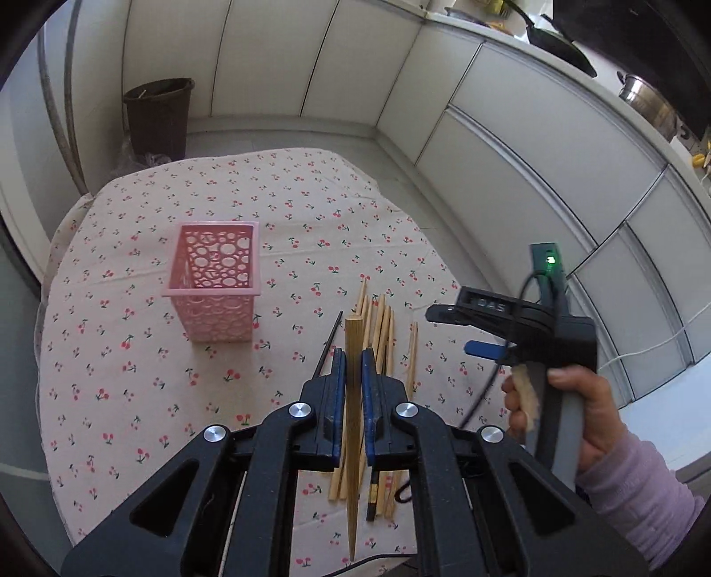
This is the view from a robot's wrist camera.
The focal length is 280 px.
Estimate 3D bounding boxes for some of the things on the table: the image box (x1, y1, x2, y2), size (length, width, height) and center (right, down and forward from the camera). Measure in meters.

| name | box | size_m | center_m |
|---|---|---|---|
| pink plastic basket | [162, 221, 260, 342] | [0.079, 0.075, 0.101] | [-0.128, 0.001, 0.233] |

